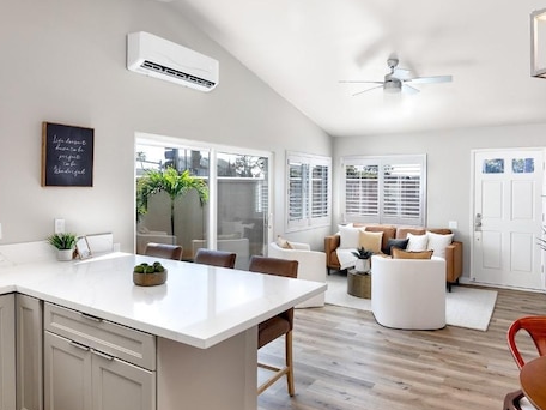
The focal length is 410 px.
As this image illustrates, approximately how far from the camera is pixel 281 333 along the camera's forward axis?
9.30 ft

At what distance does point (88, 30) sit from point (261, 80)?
262cm

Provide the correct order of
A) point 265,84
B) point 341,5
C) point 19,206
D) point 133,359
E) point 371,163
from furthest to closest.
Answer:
point 371,163, point 265,84, point 341,5, point 19,206, point 133,359

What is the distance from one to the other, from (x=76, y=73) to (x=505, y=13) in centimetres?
388

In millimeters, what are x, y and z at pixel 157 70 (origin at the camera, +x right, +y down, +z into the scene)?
(-1115, -1306, 3926)

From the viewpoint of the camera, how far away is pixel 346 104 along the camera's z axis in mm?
6111

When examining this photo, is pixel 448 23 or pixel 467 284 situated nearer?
pixel 448 23

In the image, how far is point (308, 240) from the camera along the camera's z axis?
277 inches

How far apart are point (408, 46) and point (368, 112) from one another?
79.4 inches

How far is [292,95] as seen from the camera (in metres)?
6.07

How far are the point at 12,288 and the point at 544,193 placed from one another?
21.6 ft

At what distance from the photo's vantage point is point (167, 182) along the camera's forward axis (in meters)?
4.44

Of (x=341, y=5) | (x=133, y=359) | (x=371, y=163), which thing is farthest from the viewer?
(x=371, y=163)

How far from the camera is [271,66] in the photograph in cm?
526

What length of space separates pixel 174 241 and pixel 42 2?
8.20 ft

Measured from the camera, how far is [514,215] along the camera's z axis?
6.16 m

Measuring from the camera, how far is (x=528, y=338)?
4.06 metres

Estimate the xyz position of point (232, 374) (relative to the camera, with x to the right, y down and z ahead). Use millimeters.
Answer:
(-212, 903, 2211)

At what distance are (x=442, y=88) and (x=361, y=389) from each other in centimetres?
395

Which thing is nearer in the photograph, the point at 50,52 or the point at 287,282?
the point at 287,282

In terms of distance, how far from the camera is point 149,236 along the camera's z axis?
425 cm

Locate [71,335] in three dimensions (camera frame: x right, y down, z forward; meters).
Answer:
(-1.05, 0.68, 2.19)

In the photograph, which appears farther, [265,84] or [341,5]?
[265,84]
